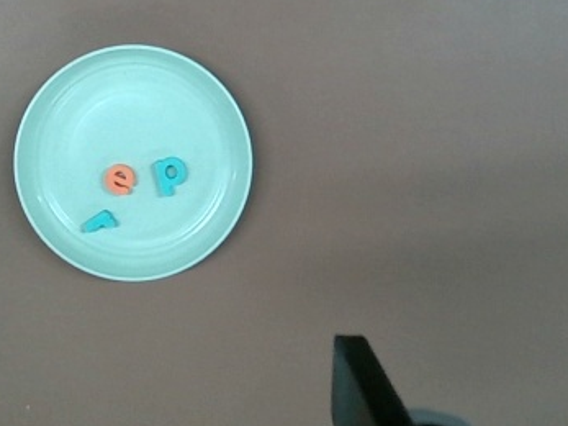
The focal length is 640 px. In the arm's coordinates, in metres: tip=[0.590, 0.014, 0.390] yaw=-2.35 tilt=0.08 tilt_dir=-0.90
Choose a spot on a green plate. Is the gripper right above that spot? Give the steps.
Green plate: at (208, 118)
Going straight down, the gripper lands at: (174, 173)
Error right in the image ~ 0.029 m
Error up in the image ~ 0.047 m
Image right, in the arm's axes = (cos(yaw), sin(yaw)) = (cos(-2.35), sin(-2.35)) = (-0.703, -0.711)
Image up, in the arm's axes = (-sin(yaw), cos(yaw)) = (0.711, -0.703)
Move = error right * image right + error up * image up = 0.029 * (-0.703, -0.711) + 0.047 * (0.711, -0.703) = (0.013, -0.054) m
New position = tip + move = (0.590, 0.014) + (0.013, -0.054) = (0.603, -0.040) m
Distance to move = sqrt(0.013**2 + (-0.054)**2) = 0.056 m
Lined up (within 0.02 m)? 0.056 >= 0.02, so no
